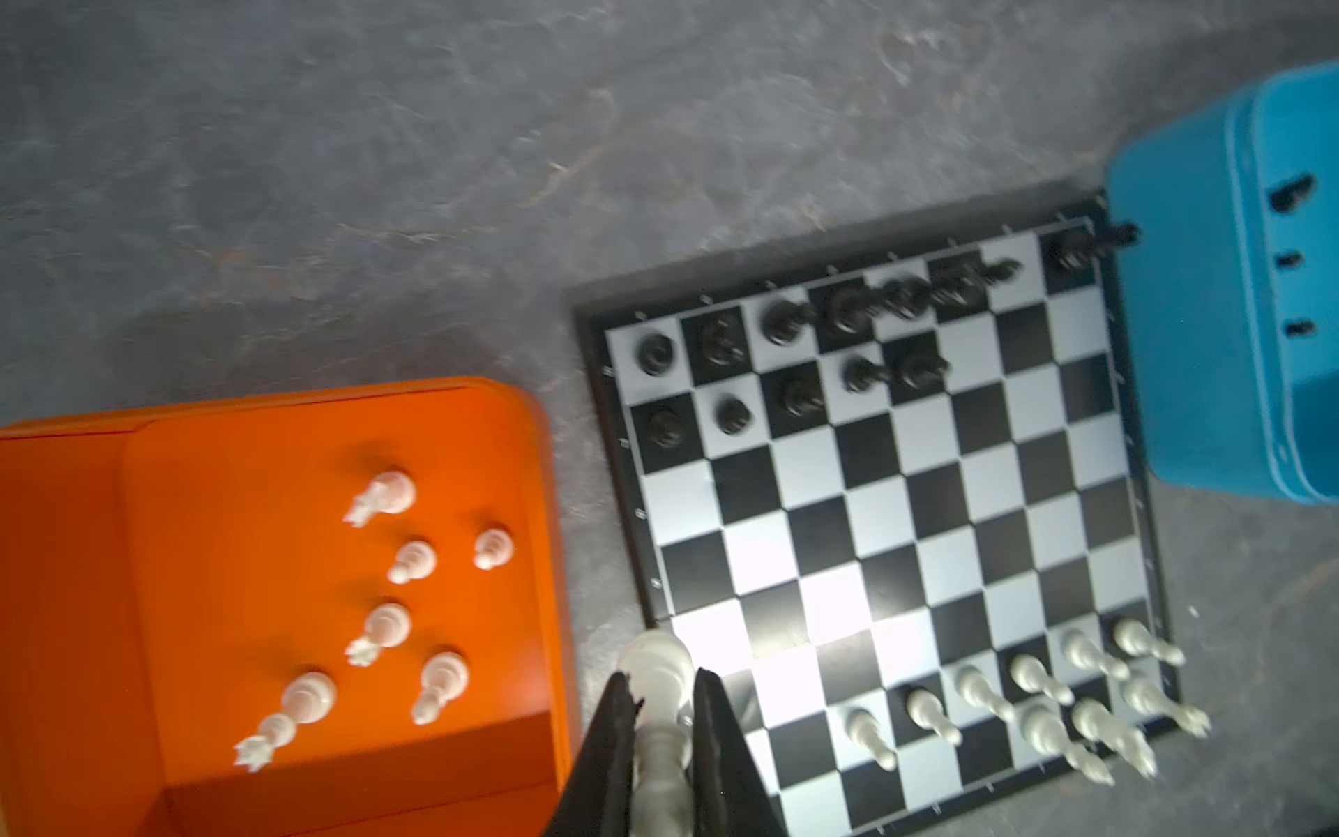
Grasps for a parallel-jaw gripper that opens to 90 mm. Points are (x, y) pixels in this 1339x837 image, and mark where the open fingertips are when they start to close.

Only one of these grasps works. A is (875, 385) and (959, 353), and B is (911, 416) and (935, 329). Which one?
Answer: B

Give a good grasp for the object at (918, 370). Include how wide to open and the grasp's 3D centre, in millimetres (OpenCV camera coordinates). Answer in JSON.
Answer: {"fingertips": [[917, 330], [918, 407]], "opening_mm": 35, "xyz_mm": [124, -26, 228]}

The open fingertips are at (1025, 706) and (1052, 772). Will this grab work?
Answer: Yes

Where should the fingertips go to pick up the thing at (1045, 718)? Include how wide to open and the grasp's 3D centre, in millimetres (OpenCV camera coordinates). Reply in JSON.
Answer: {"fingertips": [[1038, 704], [1057, 762]], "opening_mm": 32, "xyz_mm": [196, 147, 239]}

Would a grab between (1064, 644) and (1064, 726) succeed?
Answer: No

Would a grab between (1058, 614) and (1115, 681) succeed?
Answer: Yes

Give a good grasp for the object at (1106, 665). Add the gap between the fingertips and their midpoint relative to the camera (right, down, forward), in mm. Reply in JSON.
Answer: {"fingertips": [[1054, 625], [1112, 679]], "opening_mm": 46, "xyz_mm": [218, 110, 243]}

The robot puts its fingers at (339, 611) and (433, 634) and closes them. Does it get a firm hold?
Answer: Yes

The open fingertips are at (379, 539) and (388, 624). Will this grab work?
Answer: No

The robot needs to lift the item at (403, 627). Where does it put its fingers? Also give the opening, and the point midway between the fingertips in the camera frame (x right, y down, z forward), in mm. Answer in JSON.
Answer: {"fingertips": [[386, 587], [392, 671]], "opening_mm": 36, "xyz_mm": [-124, 86, 211]}

